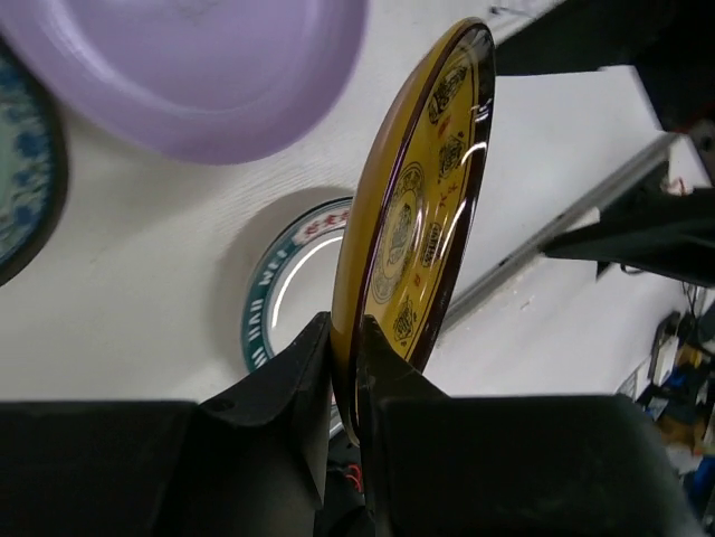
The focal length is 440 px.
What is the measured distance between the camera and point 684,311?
40.12 inches

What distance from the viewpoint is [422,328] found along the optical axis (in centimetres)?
21.7

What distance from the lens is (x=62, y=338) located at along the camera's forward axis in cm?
25.2

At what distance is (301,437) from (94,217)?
23.2cm

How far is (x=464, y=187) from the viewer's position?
214 millimetres

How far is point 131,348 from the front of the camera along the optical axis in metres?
0.28

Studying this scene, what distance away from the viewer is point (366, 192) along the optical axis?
98 mm

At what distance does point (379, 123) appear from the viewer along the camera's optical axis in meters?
0.34

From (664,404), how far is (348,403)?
1.24 metres

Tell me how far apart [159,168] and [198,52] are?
69 millimetres

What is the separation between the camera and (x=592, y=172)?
1.846 ft

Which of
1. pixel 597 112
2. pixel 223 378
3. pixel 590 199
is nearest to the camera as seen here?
pixel 223 378

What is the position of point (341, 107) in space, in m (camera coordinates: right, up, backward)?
(-0.014, 0.120, -0.314)

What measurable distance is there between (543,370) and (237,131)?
1.902ft

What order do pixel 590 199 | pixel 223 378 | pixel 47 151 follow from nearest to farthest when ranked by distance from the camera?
1. pixel 47 151
2. pixel 223 378
3. pixel 590 199

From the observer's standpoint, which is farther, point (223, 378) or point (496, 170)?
point (496, 170)

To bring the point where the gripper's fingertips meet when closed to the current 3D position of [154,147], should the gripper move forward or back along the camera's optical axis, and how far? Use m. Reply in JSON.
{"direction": "forward", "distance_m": 0.078}

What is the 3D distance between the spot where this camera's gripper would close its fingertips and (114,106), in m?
0.17

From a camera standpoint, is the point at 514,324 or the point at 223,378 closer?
the point at 223,378

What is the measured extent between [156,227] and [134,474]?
10.30 inches

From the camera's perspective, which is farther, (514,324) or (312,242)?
(514,324)

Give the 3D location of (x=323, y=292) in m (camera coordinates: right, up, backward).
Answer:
(-0.030, -0.014, -0.347)

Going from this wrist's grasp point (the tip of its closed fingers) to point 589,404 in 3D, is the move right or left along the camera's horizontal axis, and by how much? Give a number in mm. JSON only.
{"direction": "right", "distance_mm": 24}

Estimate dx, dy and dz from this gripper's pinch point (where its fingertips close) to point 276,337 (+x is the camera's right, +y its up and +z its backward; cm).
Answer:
(-5.8, -3.1, -18.0)

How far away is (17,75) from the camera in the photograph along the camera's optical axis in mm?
192

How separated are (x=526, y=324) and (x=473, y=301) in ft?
0.43

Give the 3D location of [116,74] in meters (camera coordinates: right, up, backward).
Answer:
(-0.125, 0.102, -0.221)
